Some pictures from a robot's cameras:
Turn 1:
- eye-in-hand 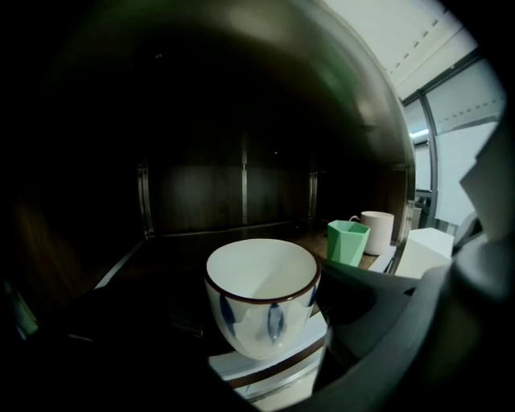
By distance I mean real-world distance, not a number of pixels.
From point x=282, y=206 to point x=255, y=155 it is 25.0 centimetres.
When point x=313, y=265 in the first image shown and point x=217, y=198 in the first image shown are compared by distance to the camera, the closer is point x=313, y=265 in the first image shown.
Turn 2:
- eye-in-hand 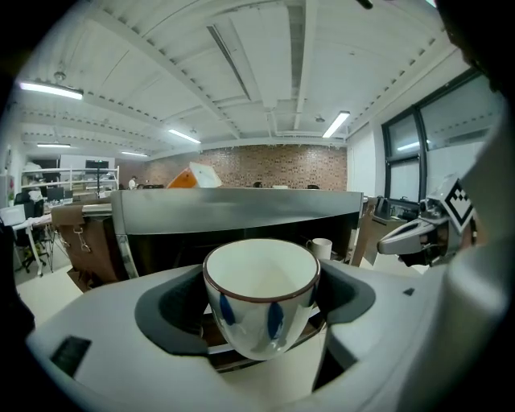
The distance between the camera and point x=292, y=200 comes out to 26.7 centimetres.
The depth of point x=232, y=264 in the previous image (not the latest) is 9.8 centimetres.
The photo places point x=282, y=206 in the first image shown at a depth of 54.2 centimetres.
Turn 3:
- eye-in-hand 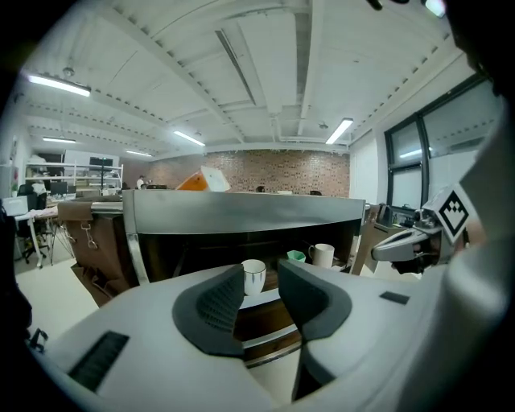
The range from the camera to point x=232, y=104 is 208.5 centimetres.
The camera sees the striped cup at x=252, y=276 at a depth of 30.4 centimetres.
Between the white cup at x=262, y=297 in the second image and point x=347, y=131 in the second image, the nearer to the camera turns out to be the white cup at x=262, y=297 in the second image.
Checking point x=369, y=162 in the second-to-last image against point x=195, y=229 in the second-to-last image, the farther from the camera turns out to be point x=369, y=162 in the second-to-last image.
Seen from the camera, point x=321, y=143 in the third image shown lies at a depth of 324.4 centimetres.
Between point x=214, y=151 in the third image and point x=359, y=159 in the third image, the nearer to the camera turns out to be point x=359, y=159 in the third image.
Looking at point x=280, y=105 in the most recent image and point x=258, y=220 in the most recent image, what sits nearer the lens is point x=258, y=220 in the most recent image.
